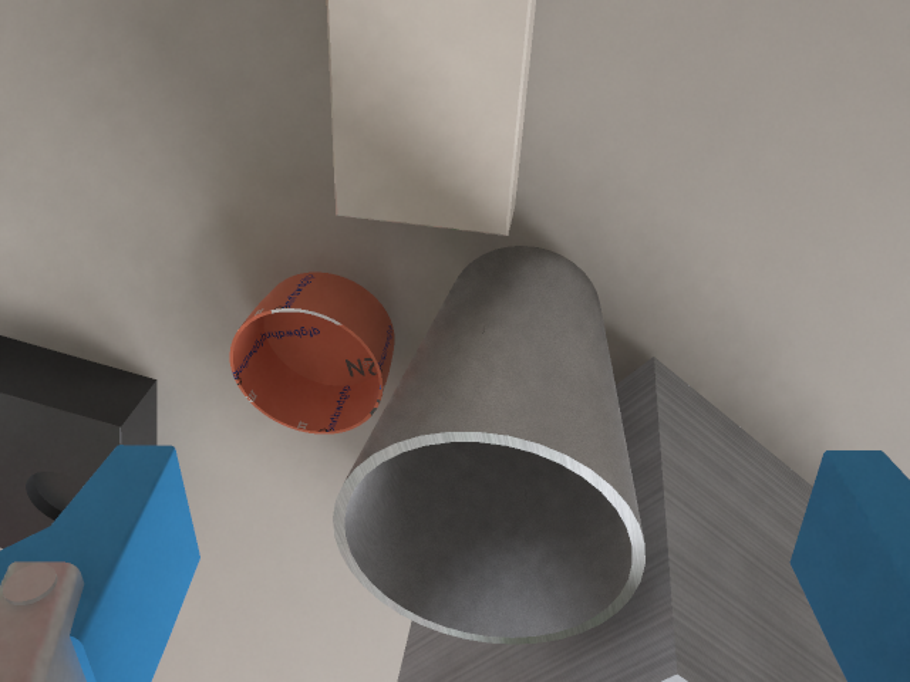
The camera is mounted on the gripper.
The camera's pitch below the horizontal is 53 degrees.
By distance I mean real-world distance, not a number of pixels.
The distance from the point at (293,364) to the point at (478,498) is 10 cm.
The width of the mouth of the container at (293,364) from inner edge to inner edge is 5 cm.
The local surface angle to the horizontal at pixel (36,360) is 90 degrees.
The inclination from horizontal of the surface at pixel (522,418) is 84 degrees.
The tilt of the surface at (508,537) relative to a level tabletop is 84 degrees.
